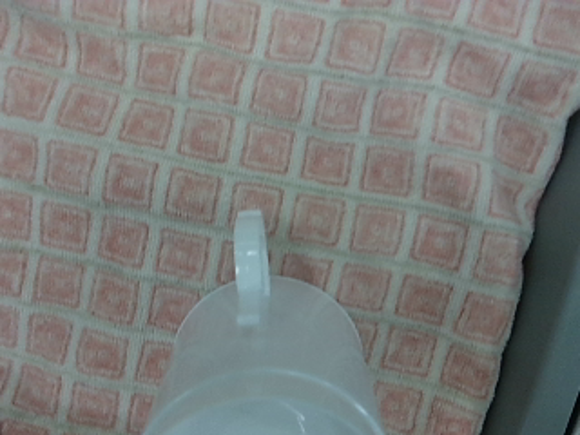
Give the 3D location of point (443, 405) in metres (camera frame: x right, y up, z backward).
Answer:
(0.053, -0.069, -0.205)

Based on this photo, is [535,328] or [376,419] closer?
[376,419]

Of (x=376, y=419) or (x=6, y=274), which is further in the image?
(x=6, y=274)

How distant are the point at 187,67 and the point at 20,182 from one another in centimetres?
7.3

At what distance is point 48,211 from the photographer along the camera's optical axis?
20.2 cm

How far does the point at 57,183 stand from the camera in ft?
0.653

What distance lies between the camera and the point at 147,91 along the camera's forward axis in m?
0.199

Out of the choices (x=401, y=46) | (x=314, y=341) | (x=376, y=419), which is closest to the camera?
(x=376, y=419)

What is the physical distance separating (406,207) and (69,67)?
13.1 centimetres

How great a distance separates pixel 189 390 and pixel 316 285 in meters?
0.080

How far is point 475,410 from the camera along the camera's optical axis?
203mm

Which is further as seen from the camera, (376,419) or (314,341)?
(314,341)

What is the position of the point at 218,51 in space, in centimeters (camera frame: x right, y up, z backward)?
(-2.8, 5.8, -19.5)

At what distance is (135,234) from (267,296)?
2.28 inches

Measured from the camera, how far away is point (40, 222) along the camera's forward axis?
20.3 cm

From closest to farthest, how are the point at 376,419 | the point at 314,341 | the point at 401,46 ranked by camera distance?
the point at 376,419
the point at 314,341
the point at 401,46

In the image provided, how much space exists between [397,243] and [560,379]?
6.9 cm

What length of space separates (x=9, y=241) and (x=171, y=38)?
94 millimetres

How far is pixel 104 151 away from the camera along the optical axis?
0.644 ft

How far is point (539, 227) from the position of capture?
202 millimetres

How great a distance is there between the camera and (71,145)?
7.77 inches

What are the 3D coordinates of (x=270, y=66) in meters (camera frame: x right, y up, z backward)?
(-0.010, 0.052, -0.194)

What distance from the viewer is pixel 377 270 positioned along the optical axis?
0.202 meters
